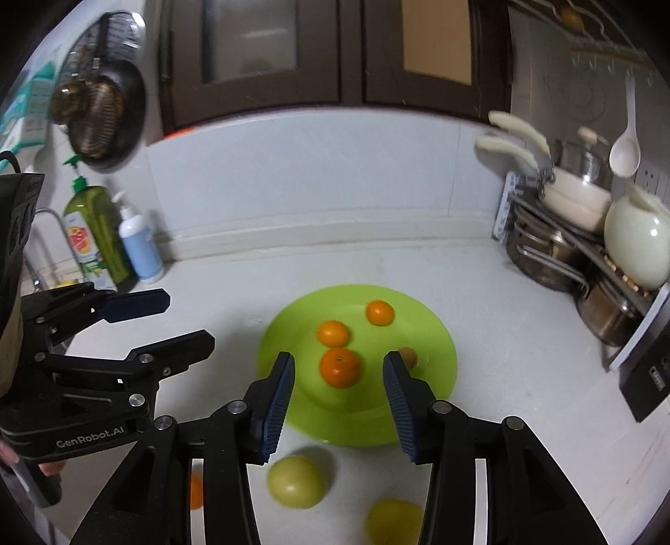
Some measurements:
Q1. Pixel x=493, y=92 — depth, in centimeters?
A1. 37.2 cm.

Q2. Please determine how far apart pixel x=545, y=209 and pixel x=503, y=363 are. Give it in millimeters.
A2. 309 mm.

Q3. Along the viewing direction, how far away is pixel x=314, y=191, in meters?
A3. 0.439 m.

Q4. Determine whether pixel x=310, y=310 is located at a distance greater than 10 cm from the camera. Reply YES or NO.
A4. YES.

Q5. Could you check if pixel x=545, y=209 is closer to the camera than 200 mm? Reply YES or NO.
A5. NO.

